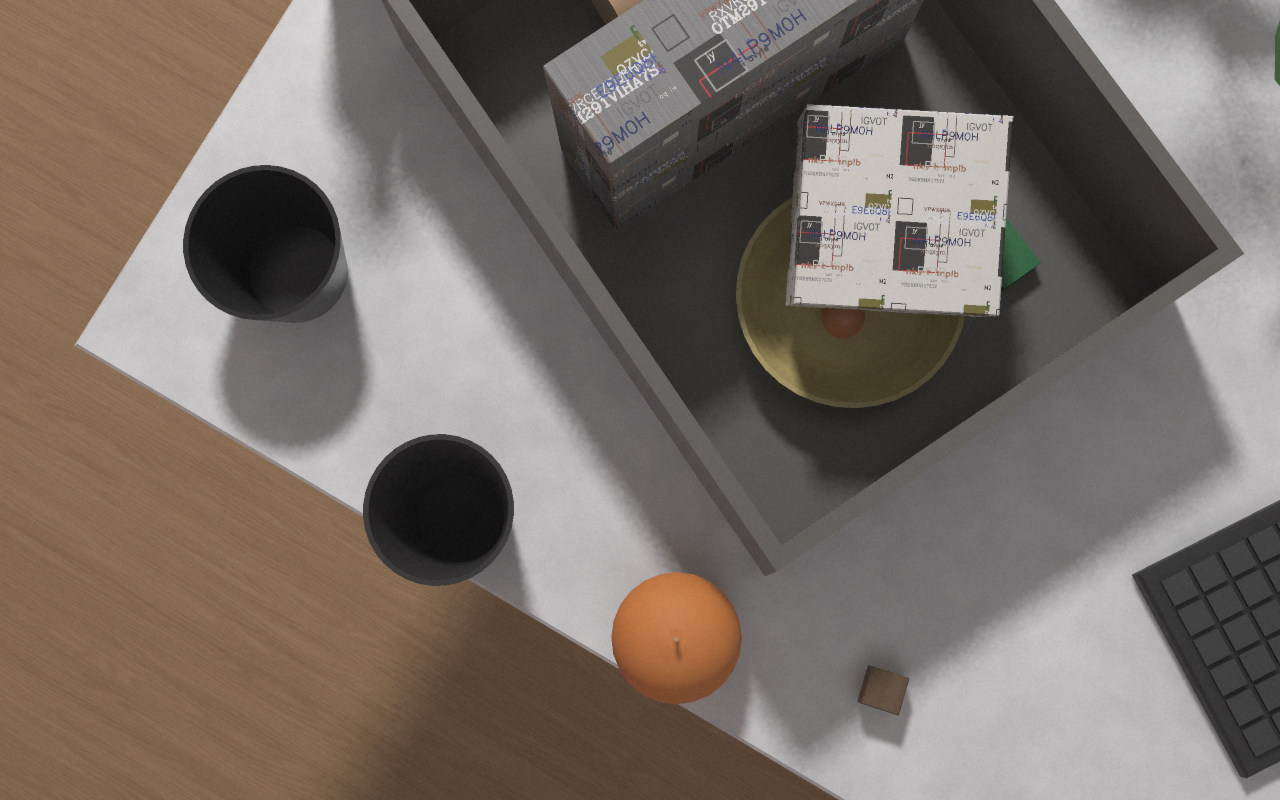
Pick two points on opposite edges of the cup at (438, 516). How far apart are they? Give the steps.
Actual span ≈ 8.3 cm
Edge pixels: (438, 434), (438, 585)
Span in pixels = 585 − 434 = 151 px
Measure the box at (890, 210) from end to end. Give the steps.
Actual span ≈ 11.3 cm
Edge pixels: (792, 204), (1005, 217)
Span in pixels = √((1005 − 792)² + (217 − 204)²) = 213 px
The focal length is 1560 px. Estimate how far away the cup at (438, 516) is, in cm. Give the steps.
Distance from the camera = focal length × actual span ÷ span in pixels = 1560 × 8.3 ÷ 151 = 85.7 cm
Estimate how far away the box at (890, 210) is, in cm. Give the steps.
Distance from the camera = focal length × actual span ÷ span in pixels = 1560 × 11.3 ÷ 213 = 82.8 cm
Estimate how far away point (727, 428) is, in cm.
93.7
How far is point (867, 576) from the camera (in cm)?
92.6
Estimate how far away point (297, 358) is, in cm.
95.3
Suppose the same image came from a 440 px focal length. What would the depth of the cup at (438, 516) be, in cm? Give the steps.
Distance from the camera = focal length × actual span ÷ span in pixels = 440 × 8.3 ÷ 151 = 24.2 cm
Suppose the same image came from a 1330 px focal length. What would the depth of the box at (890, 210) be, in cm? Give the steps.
Distance from the camera = focal length × actual span ÷ span in pixels = 1330 × 11.3 ÷ 213 = 70.6 cm
